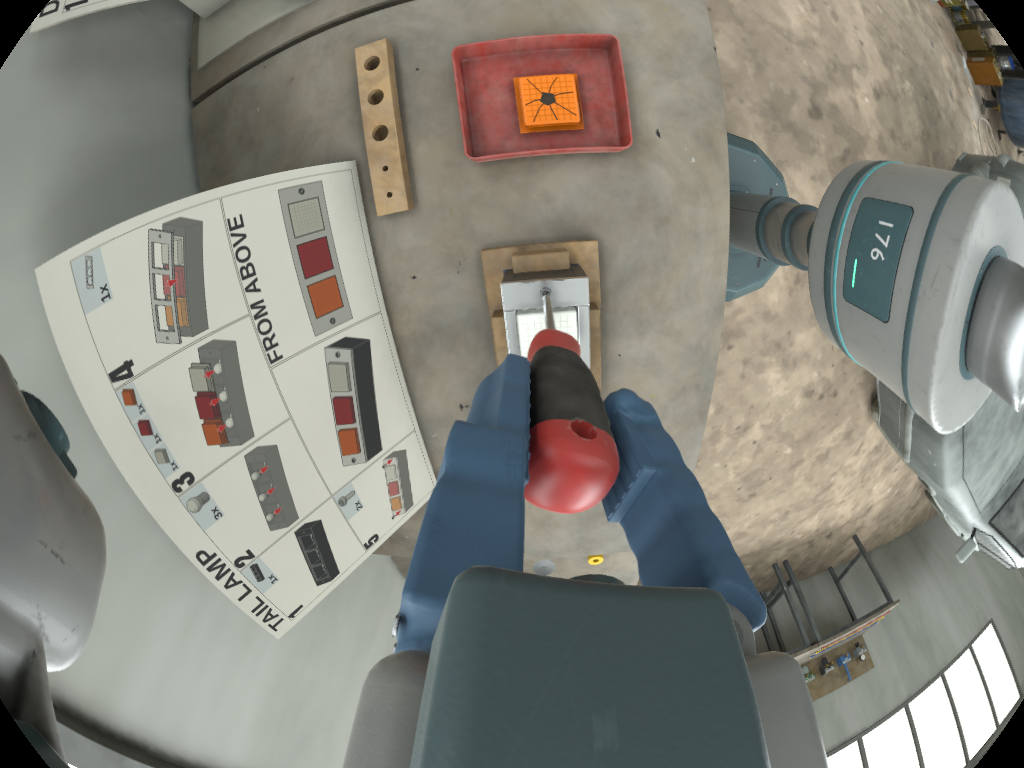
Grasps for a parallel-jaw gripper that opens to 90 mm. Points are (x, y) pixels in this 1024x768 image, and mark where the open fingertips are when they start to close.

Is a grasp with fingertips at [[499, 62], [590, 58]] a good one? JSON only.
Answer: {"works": false, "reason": "misses"}

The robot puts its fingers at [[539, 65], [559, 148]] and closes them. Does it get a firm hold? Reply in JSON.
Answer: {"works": true}

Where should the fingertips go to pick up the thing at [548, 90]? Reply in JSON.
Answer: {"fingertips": [[503, 107], [593, 100]]}

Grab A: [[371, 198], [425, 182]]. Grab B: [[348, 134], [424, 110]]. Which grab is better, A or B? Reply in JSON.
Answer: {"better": "B", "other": "off_balance"}

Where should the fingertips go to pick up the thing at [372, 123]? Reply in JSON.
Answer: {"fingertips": [[359, 132], [411, 117]]}

